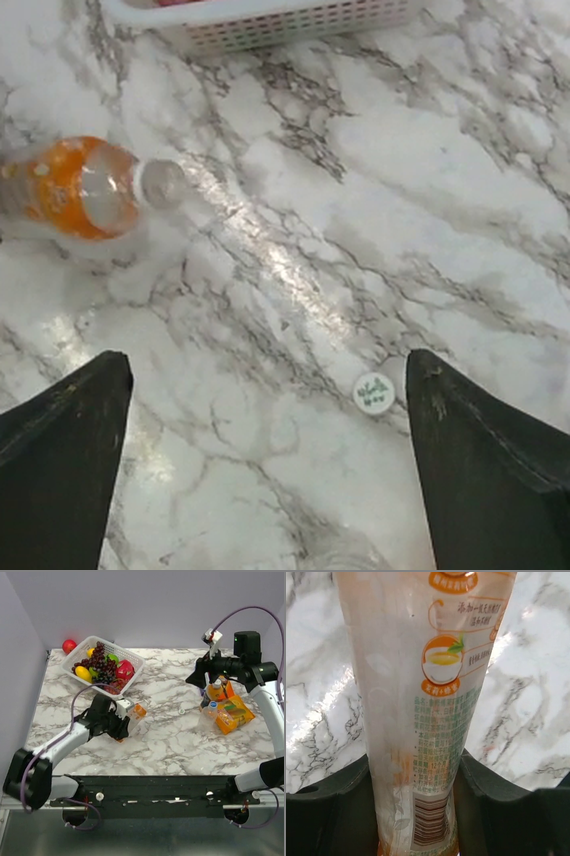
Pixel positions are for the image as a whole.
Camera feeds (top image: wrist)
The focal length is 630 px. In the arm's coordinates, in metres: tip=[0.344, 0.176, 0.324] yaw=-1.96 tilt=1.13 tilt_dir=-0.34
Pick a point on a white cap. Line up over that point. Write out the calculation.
White cap: pixel (373, 390)
Spot straight below the gripper: (329, 420)
Gap right in the image ≈ 0.031 m
Gap up in the image ≈ 0.019 m
Image right, in the arm's axes = (cos(yaw), sin(yaw)) = (cos(-1.96), sin(-1.96)) = (-0.379, -0.925)
Image up, in the arm's axes = (-sin(yaw), cos(yaw)) = (0.925, -0.379)
Move = gap right · image right + gap up · image up = 0.031 · (-0.379, -0.925) + 0.019 · (0.925, -0.379) = (0.006, -0.036) m
New position = tip + move = (0.344, 0.176) + (0.006, -0.036) = (0.350, 0.140) m
Distance to move = √(0.006² + (-0.036)²) = 0.036 m
Lined up already (within 0.02 m)? 0.036 ≥ 0.02, so no
